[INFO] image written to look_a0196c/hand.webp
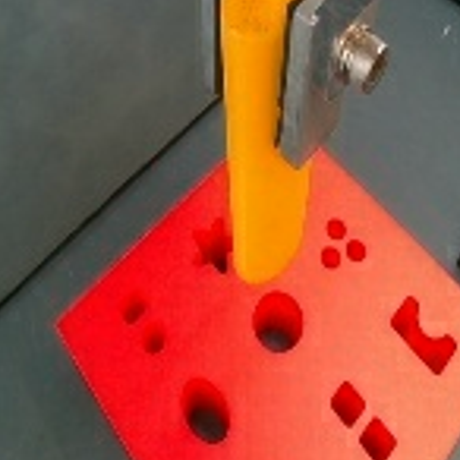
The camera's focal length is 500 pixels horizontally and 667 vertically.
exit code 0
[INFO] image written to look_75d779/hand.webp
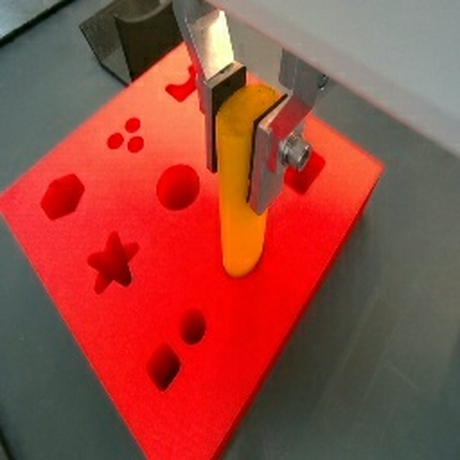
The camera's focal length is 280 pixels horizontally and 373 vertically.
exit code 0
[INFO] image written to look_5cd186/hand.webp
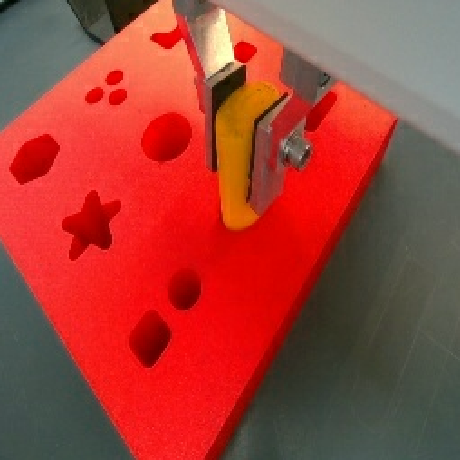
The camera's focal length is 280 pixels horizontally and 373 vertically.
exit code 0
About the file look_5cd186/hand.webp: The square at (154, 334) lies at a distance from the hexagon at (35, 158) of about 0.146 metres.
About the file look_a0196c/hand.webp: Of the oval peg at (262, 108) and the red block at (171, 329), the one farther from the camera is the red block.
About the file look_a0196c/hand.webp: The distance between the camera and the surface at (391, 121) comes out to 0.492 metres.
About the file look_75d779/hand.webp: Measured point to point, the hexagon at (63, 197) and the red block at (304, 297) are 0.209 metres apart.
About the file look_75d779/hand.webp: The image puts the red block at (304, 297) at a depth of 0.185 metres.
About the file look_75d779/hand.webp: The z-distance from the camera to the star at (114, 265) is 0.218 metres.
